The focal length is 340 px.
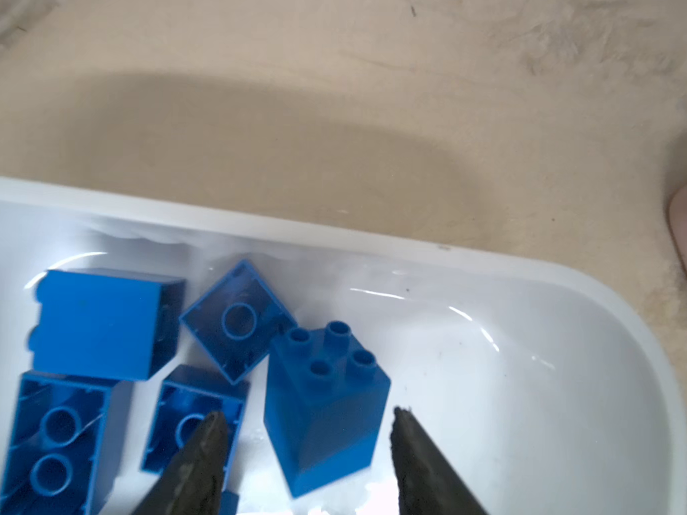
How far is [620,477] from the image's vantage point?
11.9cm

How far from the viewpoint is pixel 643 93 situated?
185 mm

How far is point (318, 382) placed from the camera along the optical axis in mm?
101

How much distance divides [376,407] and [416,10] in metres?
0.167

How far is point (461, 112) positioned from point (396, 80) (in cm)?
3.5

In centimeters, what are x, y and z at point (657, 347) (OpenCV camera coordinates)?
(8.8, 2.3, 10.6)

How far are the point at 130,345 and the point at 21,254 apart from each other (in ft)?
0.193

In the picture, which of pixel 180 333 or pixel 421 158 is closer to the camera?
pixel 180 333

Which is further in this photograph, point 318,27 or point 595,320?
point 318,27

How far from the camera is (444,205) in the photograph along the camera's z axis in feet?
0.539

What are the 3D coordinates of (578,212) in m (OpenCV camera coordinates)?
(0.114, -0.021, 0.177)

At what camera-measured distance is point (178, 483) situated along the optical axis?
0.221 feet

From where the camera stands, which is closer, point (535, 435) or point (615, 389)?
point (615, 389)

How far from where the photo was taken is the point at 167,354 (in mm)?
129

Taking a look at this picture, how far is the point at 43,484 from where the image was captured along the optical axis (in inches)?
4.44

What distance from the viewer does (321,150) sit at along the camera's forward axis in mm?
154

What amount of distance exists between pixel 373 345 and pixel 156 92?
144 millimetres
